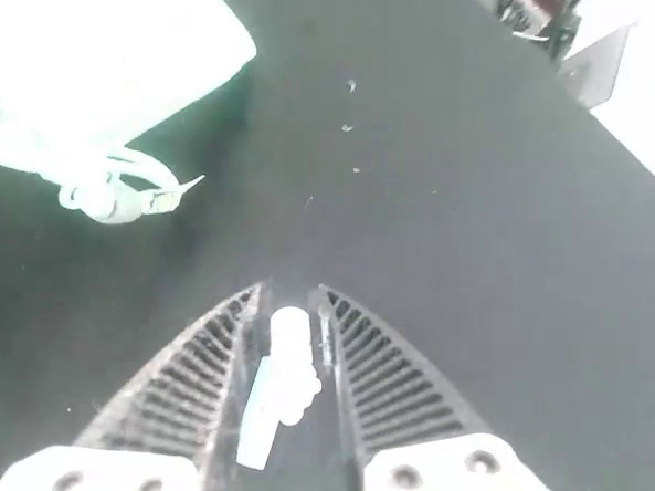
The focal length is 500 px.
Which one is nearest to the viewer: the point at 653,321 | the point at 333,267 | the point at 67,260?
the point at 67,260

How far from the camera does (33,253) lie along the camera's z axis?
256 mm

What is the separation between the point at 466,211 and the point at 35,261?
285 mm

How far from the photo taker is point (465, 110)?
0.406 metres

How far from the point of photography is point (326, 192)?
0.334 meters

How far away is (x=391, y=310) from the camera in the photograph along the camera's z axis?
1.096ft

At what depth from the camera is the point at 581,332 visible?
1.310 ft

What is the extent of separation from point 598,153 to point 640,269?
111mm

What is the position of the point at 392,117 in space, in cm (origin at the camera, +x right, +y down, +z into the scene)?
(4.9, -9.6, 37.4)

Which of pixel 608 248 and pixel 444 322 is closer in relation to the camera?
pixel 444 322

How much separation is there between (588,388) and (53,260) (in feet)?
1.239

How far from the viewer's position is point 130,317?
26.7 centimetres

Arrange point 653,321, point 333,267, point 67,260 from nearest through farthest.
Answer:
1. point 67,260
2. point 333,267
3. point 653,321

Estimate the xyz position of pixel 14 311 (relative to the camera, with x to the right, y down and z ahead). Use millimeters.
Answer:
(-152, 32, 247)

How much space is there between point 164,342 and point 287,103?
0.572 ft

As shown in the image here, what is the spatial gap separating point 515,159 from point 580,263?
0.334 feet

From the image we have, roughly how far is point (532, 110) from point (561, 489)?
302 millimetres

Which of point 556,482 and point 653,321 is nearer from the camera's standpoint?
point 556,482

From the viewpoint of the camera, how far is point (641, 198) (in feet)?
1.542

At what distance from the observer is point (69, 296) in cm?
25.8

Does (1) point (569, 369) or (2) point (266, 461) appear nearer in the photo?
(2) point (266, 461)

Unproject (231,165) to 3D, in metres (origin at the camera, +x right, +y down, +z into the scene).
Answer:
(-0.060, -0.050, 0.312)

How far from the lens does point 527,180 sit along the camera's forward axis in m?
0.416
